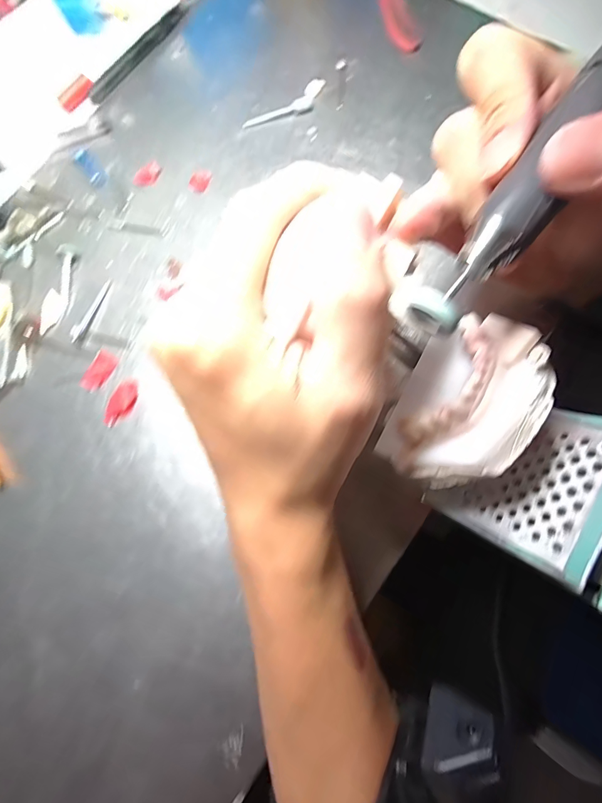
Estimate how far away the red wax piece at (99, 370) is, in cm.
23.6
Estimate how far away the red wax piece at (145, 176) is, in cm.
26.8
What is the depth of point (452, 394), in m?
0.14
